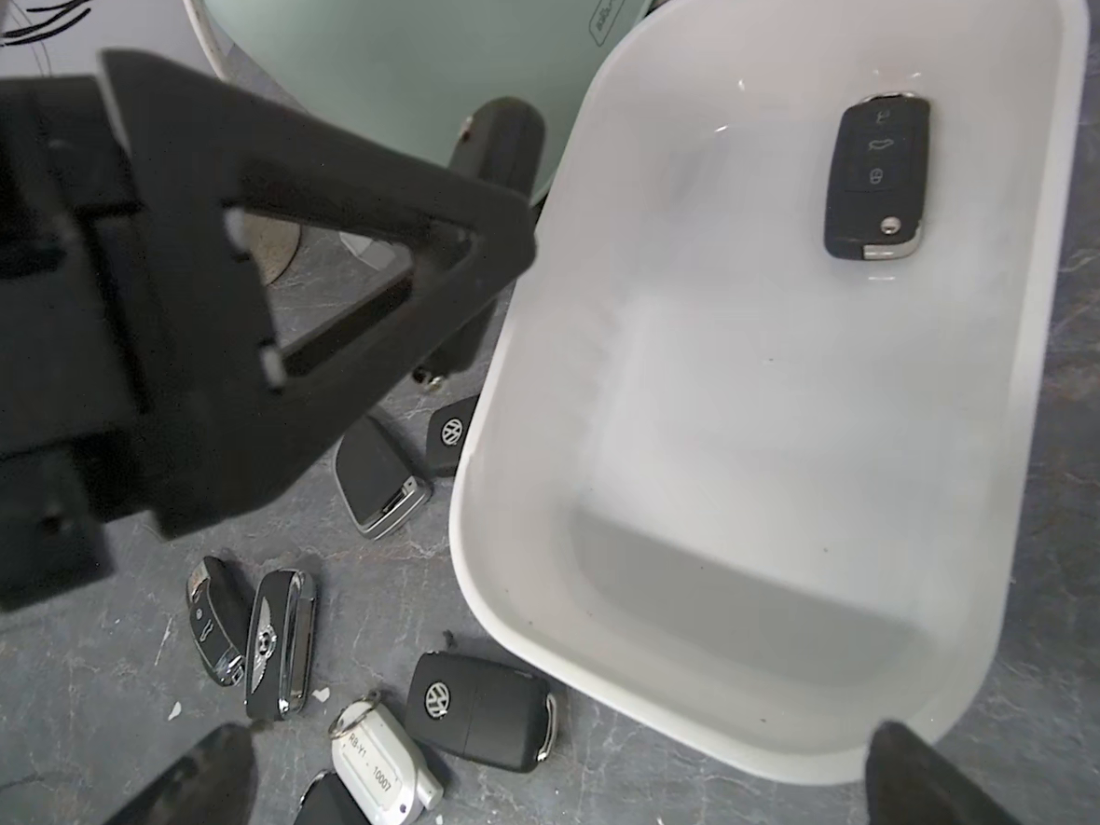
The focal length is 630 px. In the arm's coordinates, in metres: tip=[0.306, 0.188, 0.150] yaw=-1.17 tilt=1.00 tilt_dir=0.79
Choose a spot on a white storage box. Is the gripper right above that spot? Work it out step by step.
White storage box: pixel (738, 509)
Going straight down, the gripper lands at: (730, 718)
Error right in the image ~ -0.007 m
Error up in the image ~ 0.064 m
Image right, in the arm's axes = (cos(yaw), sin(yaw)) = (cos(-1.17), sin(-1.17)) = (0.390, -0.921)
Image up, in the arm's axes = (-sin(yaw), cos(yaw)) = (0.921, 0.390)
Move = error right * image right + error up * image up = -0.007 * (0.390, -0.921) + 0.064 * (0.921, 0.390) = (0.056, 0.031) m
Target = tip + move = (0.306, 0.188) + (0.056, 0.031) = (0.362, 0.219) m
Length of the move = sqrt(0.056**2 + 0.031**2) = 0.064 m
Lined up (within 0.02 m)? 0.064 >= 0.02, so no
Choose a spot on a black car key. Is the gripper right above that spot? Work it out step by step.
Black car key: pixel (881, 144)
Going straight down, the gripper lands at: (730, 718)
Error right in the image ~ 0.066 m
Error up in the image ~ 0.184 m
Image right, in the arm's axes = (cos(yaw), sin(yaw)) = (cos(-1.17), sin(-1.17)) = (0.390, -0.921)
Image up, in the arm's axes = (-sin(yaw), cos(yaw)) = (0.921, 0.390)
Move = error right * image right + error up * image up = 0.066 * (0.390, -0.921) + 0.184 * (0.921, 0.390) = (0.195, 0.011) m
Target = tip + move = (0.306, 0.188) + (0.195, 0.011) = (0.501, 0.199) m
Length of the move = sqrt(0.195**2 + 0.011**2) = 0.195 m
Lined up (within 0.02 m)? 0.195 >= 0.02, so no
